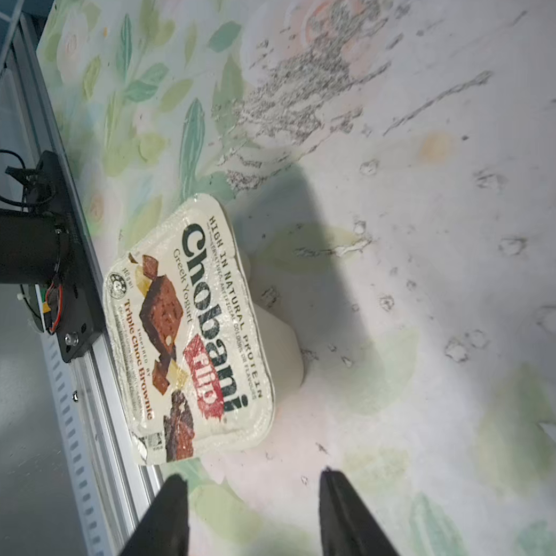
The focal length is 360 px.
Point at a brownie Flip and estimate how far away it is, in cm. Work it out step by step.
Location: (188, 332)
Edges: (168, 216), (230, 450)
Size in pixels = √((230 − 168)² + (450 − 216)²) = 242 px
Real size ≈ 10.6 cm
Depth = focal length × real size / size in pixels = 360 × 10.6 / 242 = 15.8 cm
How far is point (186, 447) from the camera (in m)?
0.174
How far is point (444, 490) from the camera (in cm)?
14.0
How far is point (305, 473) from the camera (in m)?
0.180
